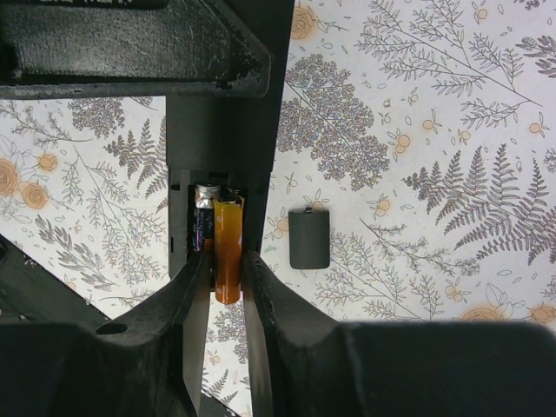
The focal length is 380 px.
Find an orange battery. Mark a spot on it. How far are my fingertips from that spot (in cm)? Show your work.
Where the fingertips would meet: at (225, 259), depth ≈ 14.9 cm
Orange battery: at (230, 204), depth ≈ 13.2 cm
Ahead = object depth - fingertip depth = 13.2 - 14.9 = -1.7 cm
Right of the fingertips ≈ 0.2 cm
Down from the fingertips ≈ -2.1 cm
Total distance = sqrt(ahead^2 + right^2 + down^2) = sqrt((-1.7)^2 + 0.2^2 + (-2.1)^2) = 2.7 cm
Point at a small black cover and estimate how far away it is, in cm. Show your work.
Pixel: (309, 251)
Edges: (309, 208), (309, 268)
Span in pixels = 268 - 208 = 60 px
True span ≈ 5.9 cm
Distance from the camera = focal length * true span / span in pixels = 380 * 5.9 / 60 = 37.4 cm
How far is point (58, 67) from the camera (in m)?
0.101
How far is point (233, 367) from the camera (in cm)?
39.8
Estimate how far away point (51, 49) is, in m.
0.099
